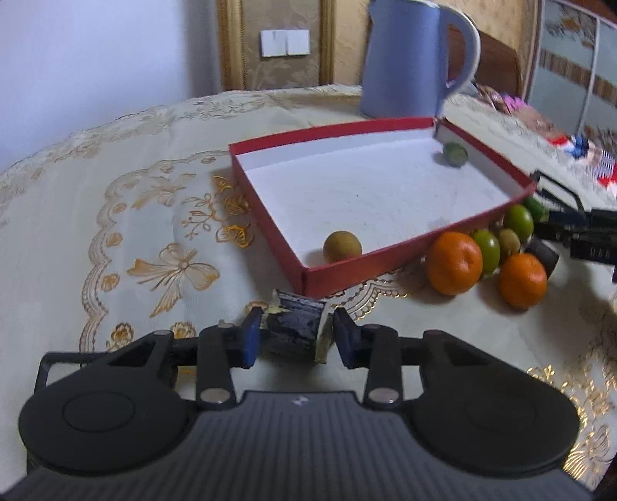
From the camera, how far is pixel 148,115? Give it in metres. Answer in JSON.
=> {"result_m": 0.480}
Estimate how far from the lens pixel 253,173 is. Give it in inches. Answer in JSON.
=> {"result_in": 11.6}
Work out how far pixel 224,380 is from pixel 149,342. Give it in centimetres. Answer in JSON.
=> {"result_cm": 3.6}
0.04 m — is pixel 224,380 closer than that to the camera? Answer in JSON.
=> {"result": false}
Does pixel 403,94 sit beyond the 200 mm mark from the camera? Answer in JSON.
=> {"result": true}
